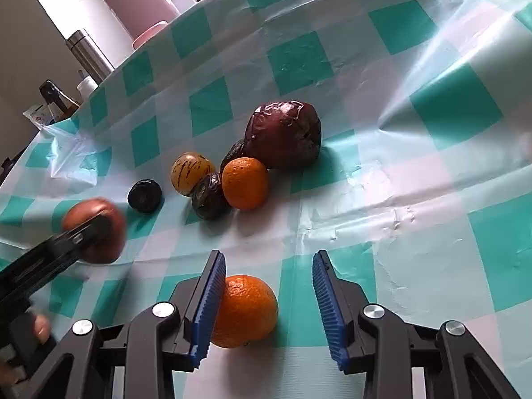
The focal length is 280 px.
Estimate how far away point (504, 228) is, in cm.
10.3
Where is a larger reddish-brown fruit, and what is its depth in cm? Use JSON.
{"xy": [105, 250], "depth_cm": 20.5}
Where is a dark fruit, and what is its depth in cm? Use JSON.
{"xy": [281, 137], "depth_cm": 19.4}
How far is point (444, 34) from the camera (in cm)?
16.9
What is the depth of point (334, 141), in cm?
22.5
